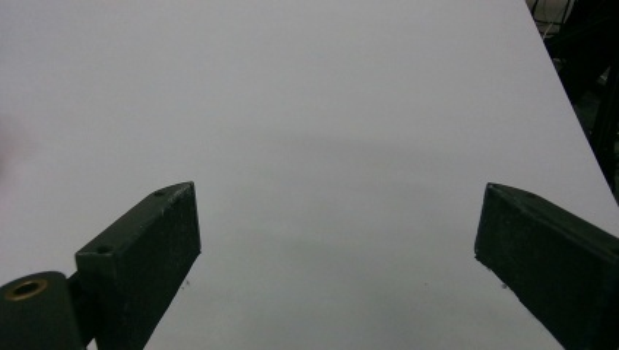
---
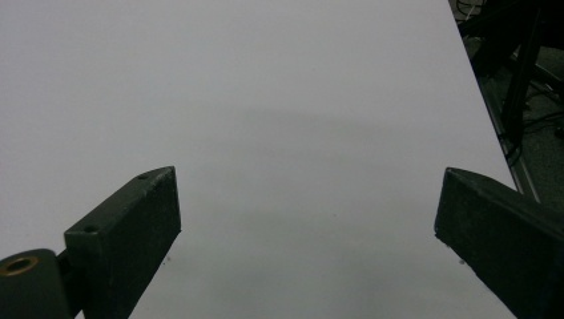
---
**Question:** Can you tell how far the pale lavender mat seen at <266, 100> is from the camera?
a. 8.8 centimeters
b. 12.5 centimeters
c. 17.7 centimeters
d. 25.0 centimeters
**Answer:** c.

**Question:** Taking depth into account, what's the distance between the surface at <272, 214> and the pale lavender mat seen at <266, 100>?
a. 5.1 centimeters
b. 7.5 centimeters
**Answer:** b.

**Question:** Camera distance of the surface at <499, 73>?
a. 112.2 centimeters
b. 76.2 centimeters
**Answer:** a.

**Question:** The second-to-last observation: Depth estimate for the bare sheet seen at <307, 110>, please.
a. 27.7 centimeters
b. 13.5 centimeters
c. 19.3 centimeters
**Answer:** c.

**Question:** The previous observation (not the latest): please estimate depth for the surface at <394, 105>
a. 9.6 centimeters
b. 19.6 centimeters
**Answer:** b.

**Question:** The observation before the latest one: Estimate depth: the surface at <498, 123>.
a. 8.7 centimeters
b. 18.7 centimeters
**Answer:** b.

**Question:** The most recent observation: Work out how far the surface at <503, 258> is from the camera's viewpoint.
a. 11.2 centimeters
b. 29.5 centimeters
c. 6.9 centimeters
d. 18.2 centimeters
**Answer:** c.

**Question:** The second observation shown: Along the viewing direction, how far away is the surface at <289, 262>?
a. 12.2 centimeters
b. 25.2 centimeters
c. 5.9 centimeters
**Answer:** a.

